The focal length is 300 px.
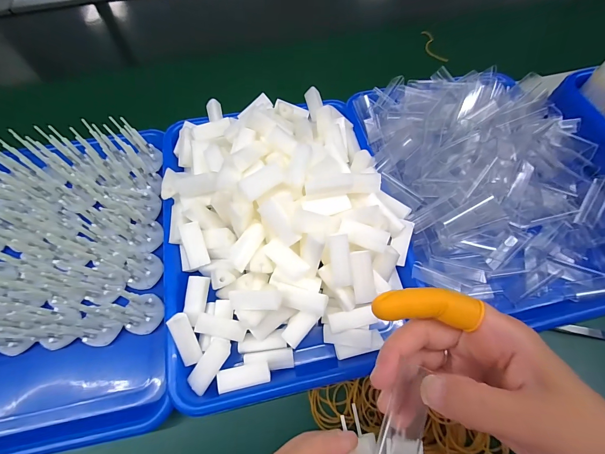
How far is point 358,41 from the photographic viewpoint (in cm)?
182.9

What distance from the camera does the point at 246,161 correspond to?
0.282 metres

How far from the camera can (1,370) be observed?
0.285m

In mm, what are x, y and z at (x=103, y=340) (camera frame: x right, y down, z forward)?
(-192, 109, 289)

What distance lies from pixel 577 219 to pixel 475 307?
0.902 ft

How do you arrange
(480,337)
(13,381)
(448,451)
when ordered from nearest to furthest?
(480,337)
(448,451)
(13,381)

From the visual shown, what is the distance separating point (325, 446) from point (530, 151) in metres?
0.353

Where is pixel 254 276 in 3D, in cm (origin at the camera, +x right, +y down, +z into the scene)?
(-4.6, 4.8, 28.7)

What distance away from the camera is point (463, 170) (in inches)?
13.38

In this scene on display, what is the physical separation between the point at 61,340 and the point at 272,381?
0.675 ft

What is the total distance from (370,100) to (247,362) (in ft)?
1.115

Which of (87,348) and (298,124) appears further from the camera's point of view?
(298,124)

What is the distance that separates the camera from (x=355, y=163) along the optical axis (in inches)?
12.95

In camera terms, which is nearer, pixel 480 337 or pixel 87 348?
pixel 480 337

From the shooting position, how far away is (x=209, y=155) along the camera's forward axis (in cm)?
31.2

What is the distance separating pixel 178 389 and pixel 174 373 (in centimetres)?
1.4

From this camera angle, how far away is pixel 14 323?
0.282 m

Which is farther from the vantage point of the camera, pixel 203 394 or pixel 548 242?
pixel 548 242

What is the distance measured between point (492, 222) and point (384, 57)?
6.022ft

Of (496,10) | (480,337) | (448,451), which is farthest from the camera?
(496,10)

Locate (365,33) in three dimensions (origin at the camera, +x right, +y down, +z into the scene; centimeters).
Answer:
(38.1, -116.9, 180.8)

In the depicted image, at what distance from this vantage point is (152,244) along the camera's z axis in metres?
0.340

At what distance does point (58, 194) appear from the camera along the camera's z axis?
0.353m
